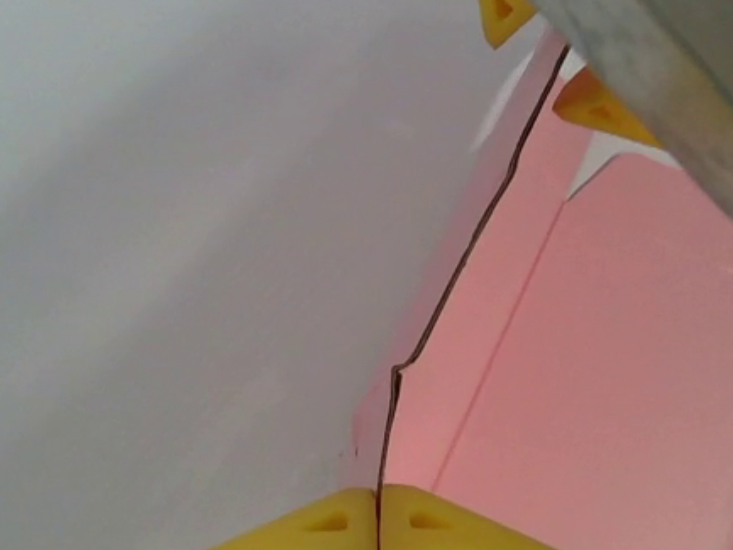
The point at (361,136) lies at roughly 31.0 cm from the camera.
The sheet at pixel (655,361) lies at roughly 25.9 cm from the camera.
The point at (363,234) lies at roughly 28.9 cm from the camera.
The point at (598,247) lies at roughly 27.8 cm from the camera.
